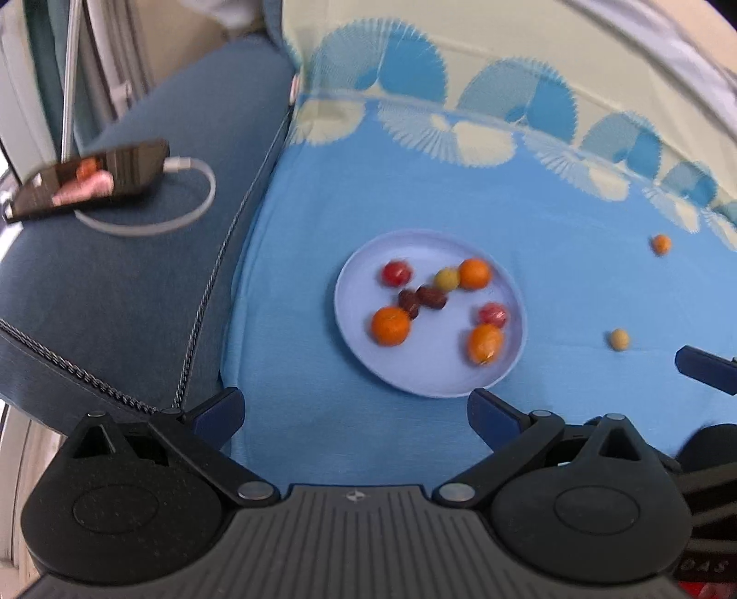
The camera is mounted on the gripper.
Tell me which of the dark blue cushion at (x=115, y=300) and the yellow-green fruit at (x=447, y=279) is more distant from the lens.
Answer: Probably the yellow-green fruit.
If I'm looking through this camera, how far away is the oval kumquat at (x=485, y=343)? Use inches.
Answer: Its depth is about 12.0 in.
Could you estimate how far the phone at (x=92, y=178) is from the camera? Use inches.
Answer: That's 7.9 in.
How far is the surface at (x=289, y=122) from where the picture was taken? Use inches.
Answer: Around 21.0 in.
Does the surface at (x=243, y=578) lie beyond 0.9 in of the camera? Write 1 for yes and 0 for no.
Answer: 1
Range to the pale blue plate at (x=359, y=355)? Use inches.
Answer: Roughly 11.7 in.
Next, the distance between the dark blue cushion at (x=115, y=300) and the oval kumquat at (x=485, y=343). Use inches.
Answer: Looks like 12.1 in.
